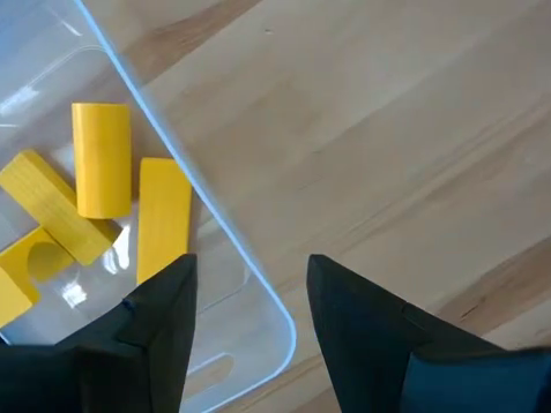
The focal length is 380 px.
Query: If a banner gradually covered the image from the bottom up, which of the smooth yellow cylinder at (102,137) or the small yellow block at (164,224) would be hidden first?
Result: the small yellow block
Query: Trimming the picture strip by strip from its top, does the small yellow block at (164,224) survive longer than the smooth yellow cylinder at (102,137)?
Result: yes
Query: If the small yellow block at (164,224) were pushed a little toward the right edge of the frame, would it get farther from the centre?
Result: no
